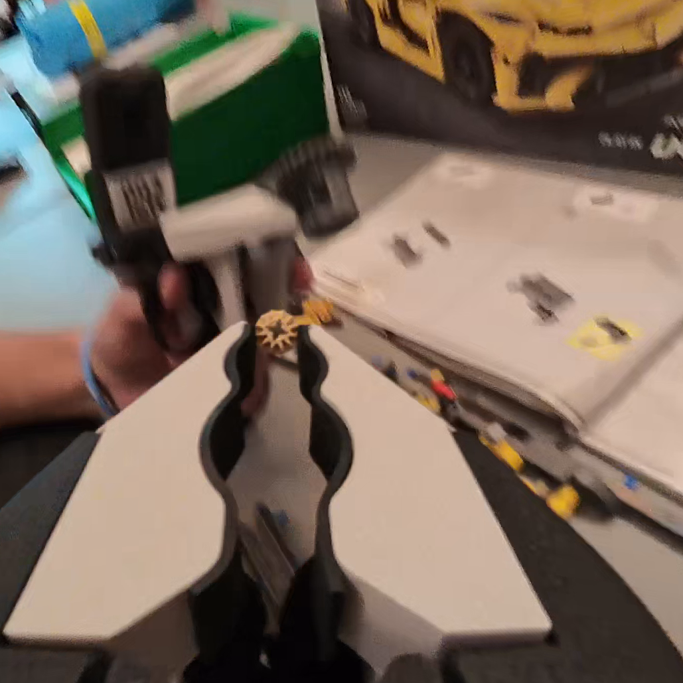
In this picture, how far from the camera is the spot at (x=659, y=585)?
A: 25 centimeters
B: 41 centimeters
A: 25 centimeters
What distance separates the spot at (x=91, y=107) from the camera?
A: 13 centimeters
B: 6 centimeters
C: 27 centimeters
C: 27 centimeters
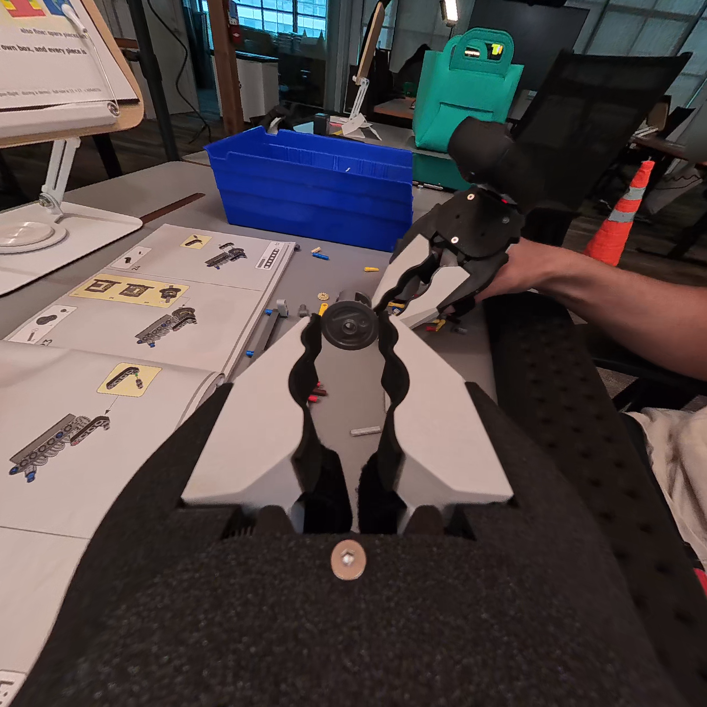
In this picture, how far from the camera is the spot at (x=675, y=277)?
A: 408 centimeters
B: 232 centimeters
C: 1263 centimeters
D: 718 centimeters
B: 232 centimeters
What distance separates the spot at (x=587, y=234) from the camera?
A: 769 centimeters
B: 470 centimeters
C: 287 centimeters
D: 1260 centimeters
C: 287 centimeters
